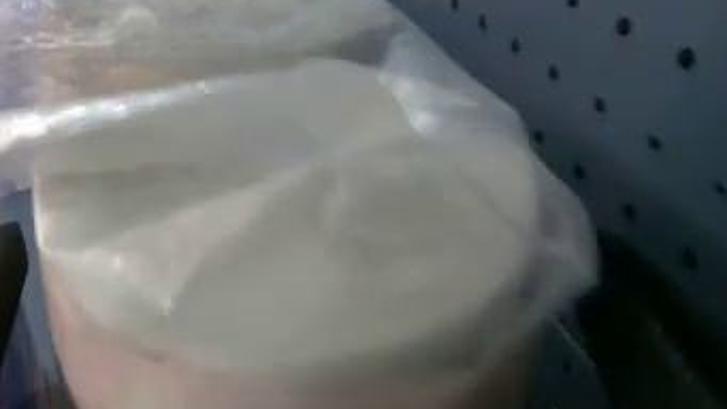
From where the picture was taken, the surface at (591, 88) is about 25.3 cm away.
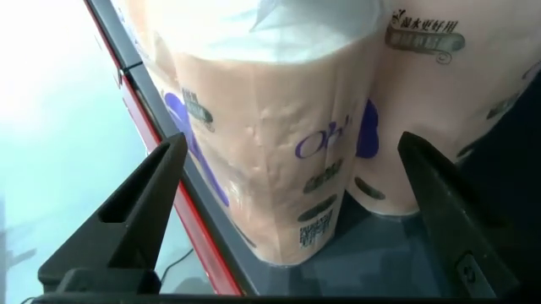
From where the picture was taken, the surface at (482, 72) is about 12.0 cm away.
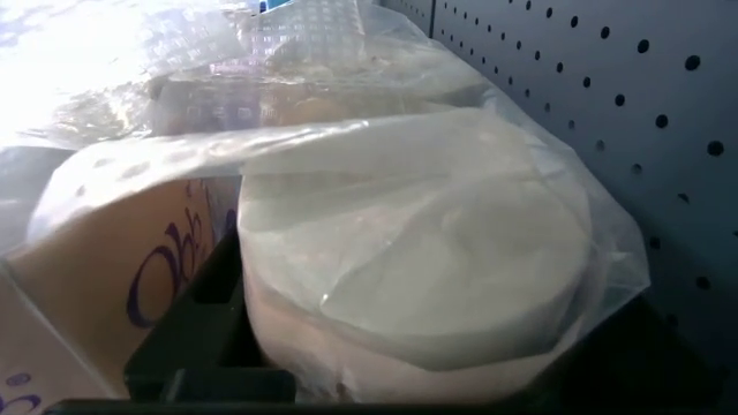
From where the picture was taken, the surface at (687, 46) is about 15.3 cm away.
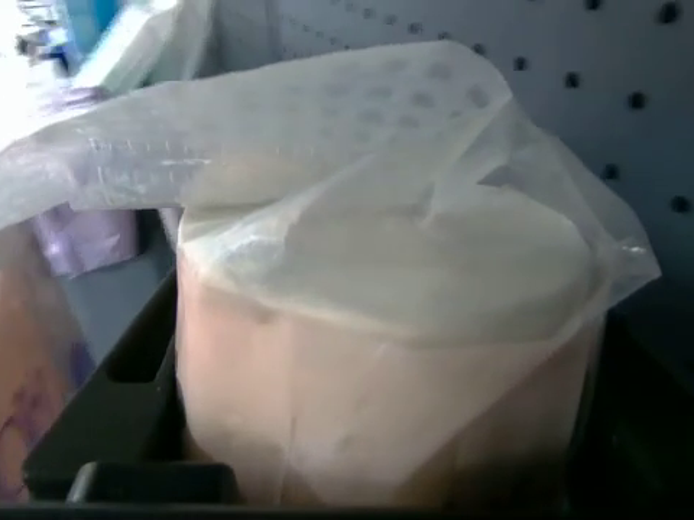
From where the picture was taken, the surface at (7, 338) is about 12.1 cm away.
